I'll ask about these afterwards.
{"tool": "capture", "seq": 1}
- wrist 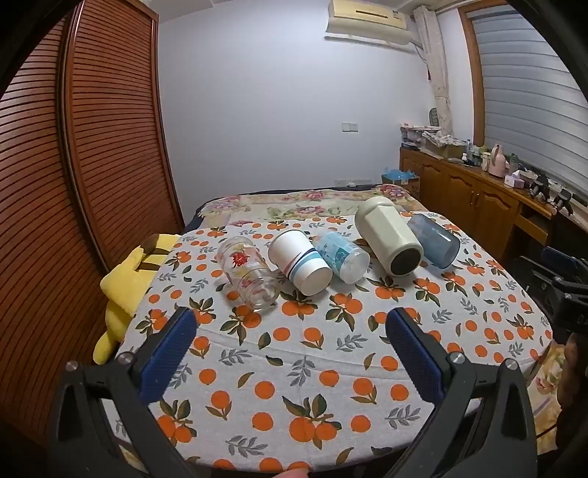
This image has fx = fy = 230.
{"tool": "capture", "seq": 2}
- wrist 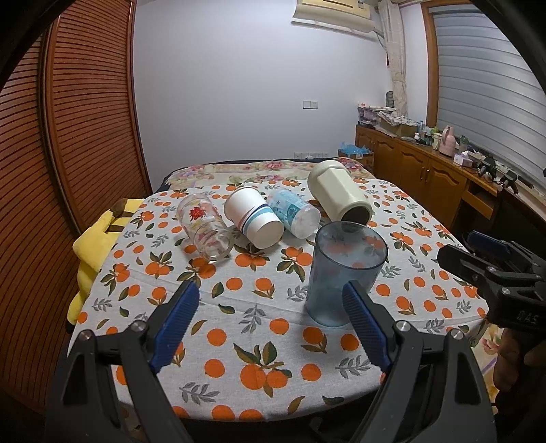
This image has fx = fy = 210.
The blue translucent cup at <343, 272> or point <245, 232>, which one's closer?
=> the blue translucent cup at <343, 272>
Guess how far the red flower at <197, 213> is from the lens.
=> about 28.5 centimetres
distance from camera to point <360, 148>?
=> about 196.8 centimetres
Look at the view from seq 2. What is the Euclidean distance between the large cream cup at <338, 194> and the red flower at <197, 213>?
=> about 21.8 centimetres
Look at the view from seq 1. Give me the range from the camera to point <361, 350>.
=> about 23.0 centimetres
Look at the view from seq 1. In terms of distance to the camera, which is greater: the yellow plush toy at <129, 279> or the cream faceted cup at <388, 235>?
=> the yellow plush toy
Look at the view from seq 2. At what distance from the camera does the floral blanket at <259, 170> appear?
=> about 135.5 centimetres
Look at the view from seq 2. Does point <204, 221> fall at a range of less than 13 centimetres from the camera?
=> no
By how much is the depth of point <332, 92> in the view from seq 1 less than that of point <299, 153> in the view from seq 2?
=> 48.0 centimetres
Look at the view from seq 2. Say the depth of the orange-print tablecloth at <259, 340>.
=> about 19.2 centimetres
